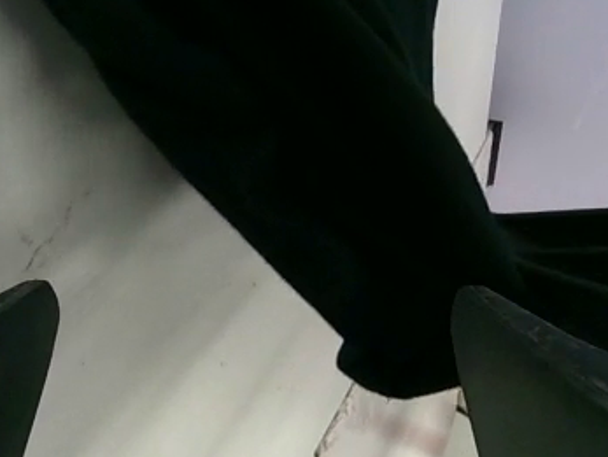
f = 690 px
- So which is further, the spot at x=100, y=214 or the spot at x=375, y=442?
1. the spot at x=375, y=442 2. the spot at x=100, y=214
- 1. the spot at x=375, y=442
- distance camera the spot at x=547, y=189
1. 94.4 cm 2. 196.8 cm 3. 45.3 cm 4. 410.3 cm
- 1. 94.4 cm
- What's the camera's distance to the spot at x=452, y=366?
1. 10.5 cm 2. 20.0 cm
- 2. 20.0 cm
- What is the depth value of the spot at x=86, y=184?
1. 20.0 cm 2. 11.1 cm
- 1. 20.0 cm
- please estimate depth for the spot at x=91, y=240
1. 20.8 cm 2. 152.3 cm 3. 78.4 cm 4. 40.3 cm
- 1. 20.8 cm
